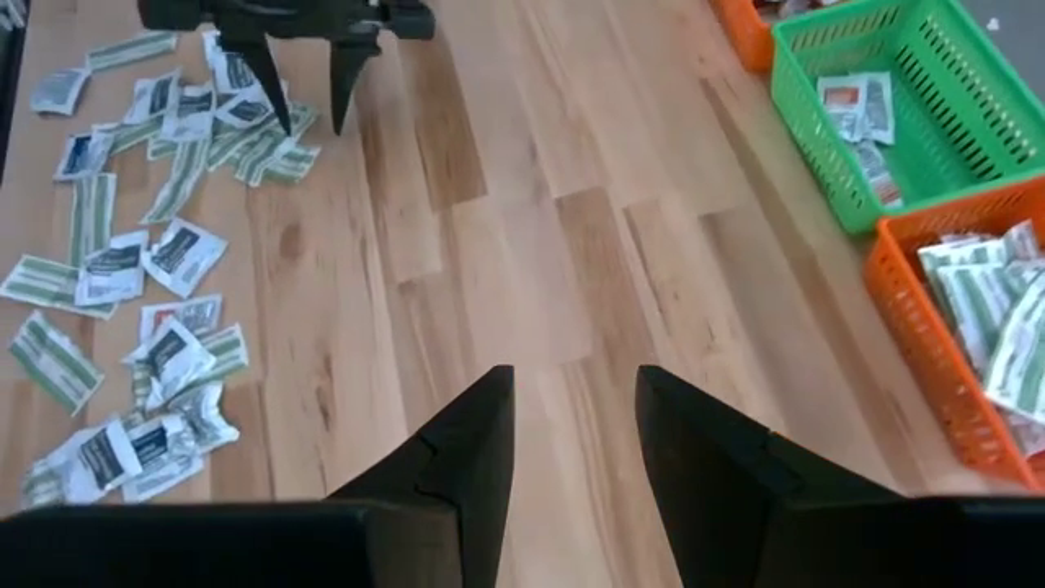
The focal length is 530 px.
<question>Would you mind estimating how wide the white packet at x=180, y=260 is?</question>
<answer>4.9 centimeters</answer>
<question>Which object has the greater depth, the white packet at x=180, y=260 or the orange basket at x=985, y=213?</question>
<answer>The white packet</answer>
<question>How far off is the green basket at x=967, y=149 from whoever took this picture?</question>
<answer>33.9 centimeters</answer>
